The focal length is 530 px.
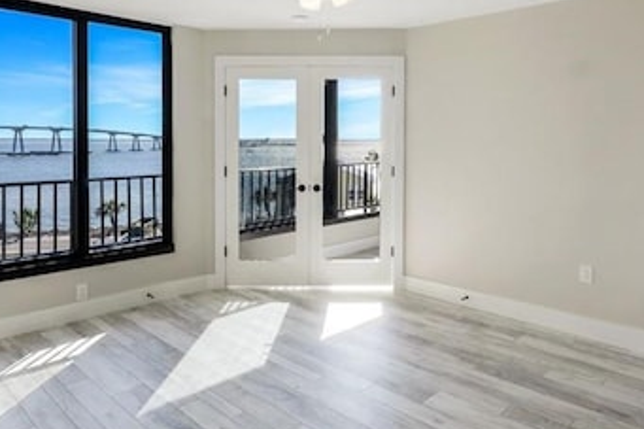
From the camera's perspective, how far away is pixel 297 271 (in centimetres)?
517

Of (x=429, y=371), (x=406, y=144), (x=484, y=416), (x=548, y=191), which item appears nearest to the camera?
(x=484, y=416)

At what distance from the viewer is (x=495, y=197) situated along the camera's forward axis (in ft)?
14.3

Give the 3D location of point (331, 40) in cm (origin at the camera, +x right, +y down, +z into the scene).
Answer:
(9, -163, 479)

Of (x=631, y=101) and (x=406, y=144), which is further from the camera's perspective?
(x=406, y=144)

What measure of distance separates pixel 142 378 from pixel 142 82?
270 centimetres

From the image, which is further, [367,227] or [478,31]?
[367,227]

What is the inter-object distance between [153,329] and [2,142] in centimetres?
191

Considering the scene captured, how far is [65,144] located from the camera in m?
4.32

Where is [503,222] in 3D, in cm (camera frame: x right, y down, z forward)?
(149, 5, 434)

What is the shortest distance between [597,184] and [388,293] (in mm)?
2046

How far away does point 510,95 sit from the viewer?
164 inches

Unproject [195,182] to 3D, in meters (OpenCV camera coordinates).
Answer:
(-1.18, -0.32, 4.98)

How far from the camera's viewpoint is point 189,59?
4.82m

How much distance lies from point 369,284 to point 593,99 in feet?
8.38

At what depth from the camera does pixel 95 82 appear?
171 inches

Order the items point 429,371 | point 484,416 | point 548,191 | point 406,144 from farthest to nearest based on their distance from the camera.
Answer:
point 406,144 > point 548,191 > point 429,371 > point 484,416

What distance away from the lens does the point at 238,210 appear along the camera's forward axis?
511cm

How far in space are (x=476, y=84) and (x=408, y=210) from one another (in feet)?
4.31

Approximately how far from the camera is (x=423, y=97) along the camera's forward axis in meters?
4.73

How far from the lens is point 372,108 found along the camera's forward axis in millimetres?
4916

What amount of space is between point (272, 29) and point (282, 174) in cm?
137
